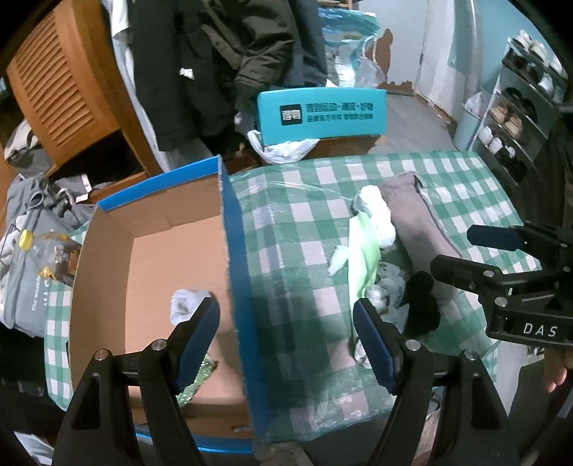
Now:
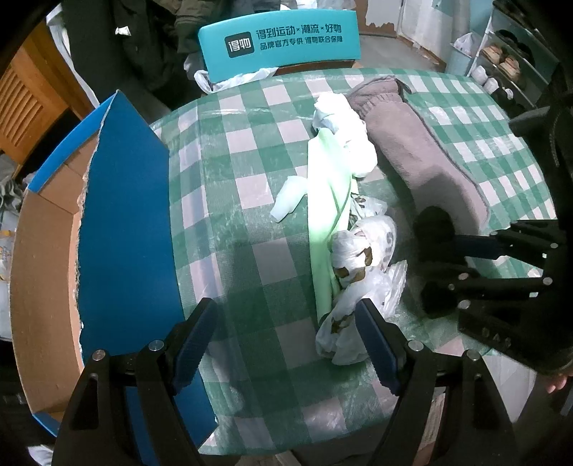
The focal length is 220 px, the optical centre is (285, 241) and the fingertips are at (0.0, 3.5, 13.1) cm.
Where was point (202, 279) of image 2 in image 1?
[278, 310]
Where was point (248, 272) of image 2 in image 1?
[310, 307]
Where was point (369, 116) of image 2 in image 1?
[391, 204]
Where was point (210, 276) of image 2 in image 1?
[284, 308]
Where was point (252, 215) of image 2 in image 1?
[312, 270]
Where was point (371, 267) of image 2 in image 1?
[390, 307]
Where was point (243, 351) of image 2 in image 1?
[304, 359]
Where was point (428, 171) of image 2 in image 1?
[426, 247]
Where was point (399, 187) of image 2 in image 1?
[407, 255]
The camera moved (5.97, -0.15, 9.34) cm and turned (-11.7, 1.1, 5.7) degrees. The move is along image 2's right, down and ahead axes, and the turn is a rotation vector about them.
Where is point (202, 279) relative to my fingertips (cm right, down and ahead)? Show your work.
Match in image 1: (278, 310)
Lens distortion: small
Without the rotation = (278, 310) rotated by (11.7, -1.1, -5.7) degrees = (279, 264)
Disparity in x = 279 - 202 = 77 px
Pixels from centre = 279 - 285 = -6 px
Depth = (focal length * move right - pixels from centre * move ahead) / disparity = (220 * 5.97 - (-6) * 9.34) / 77 = (1313.4 - (-56.04)) / 77 = 1369.44 / 77 = 17.8 cm
Right of the camera ≈ -7.1 cm
Down from the camera ≈ 3.3 cm
From the fingertips = (right, down, depth) - fingertips = (-7.1, 3.3, 17.8) - (0.0, 3.5, 13.1) = (-7.1, -0.2, 4.7) cm
Between the fingers? no
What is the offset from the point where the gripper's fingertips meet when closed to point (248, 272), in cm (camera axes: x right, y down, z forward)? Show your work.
Match in image 1: (310, 307)
Lens distortion: small
Without the rotation = (310, 307) rotated by (11.7, -1.1, -5.7) degrees = (309, 258)
Disparity in x = 309 - 248 = 61 px
Pixels from centre = 309 - 285 = 24 px
Depth = (focal length * move right - pixels from centre * move ahead) / disparity = (220 * 5.97 - 24 * 9.34) / 61 = (1313.4 - 224.16) / 61 = 1089.24 / 61 = 17.9 cm
Right of the camera = (x - centre x) * depth / focal length = (248 - 285) * 17.9 / 220 = -3.0 cm
Down from the camera = (y - centre y) * depth / focal length = (272 - 241) * 17.9 / 220 = 2.5 cm
From the fingertips = (right, down, depth) - fingertips = (-3.0, 2.5, 17.9) - (0.0, 3.5, 13.1) = (-3.0, -1.0, 4.8) cm
Between the fingers? no
